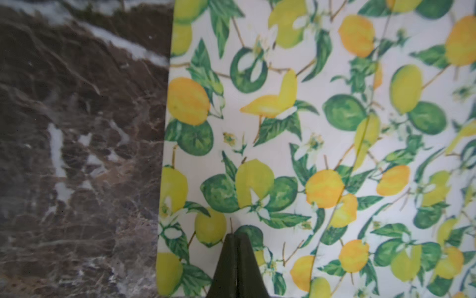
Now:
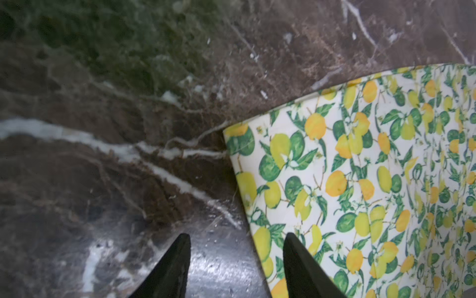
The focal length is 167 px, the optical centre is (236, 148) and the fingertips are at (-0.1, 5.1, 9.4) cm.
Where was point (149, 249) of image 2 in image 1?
[114, 132]
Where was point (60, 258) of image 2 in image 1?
[23, 140]
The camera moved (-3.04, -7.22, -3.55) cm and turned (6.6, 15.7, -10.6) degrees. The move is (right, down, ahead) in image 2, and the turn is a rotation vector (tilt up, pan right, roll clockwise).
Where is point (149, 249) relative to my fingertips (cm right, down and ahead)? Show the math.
Same point in image 1: (114, 132)
Lens distortion: small
Corrected for the turn = (114, 132) rotated by (-6.6, -15.7, 10.6) degrees = (32, 116)
Parallax in y = 116 − 249 = -133 px
Pixels from centre = 116 − 148 = -32 px
Depth = (focal length × move down − pixels from centre × move ahead) / parallax = (167 × (-7.22) − (-32) × (-3.55)) / (-133) = (-1205.74 − 113.6) / (-133) = -1319.34 / (-133) = 9.9 cm
Right of the camera ≈ -5.2 cm
Down from the camera ≈ 5.6 cm
Offset = (right, down, depth) − fingertips = (-5.2, 5.6, 9.9) − (-0.1, 5.1, 9.4) = (-5.1, 0.5, 0.5) cm
Between the fingers? no
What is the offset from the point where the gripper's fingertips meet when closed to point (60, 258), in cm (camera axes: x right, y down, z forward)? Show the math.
Same point in image 1: (23, 140)
Lens distortion: small
Corrected for the turn = (23, 140) rotated by (-6.6, -15.7, 10.6) degrees = (-153, 93)
Parallax in x = -153 − 60 = -213 px
Pixels from centre = -153 − 236 = -389 px
Depth = (focal length × move right − pixels from centre × move ahead) / parallax = (167 × (-3.04) − (-389) × (-3.55)) / (-213) = (-507.68 − 1380.95) / (-213) = -1888.63 / (-213) = 8.9 cm
Right of the camera ≈ -9.4 cm
Down from the camera ≈ 5.4 cm
Offset = (right, down, depth) − fingertips = (-9.4, 5.4, 8.9) − (-0.1, 5.1, 9.4) = (-9.3, 0.3, -0.5) cm
Between the fingers? no
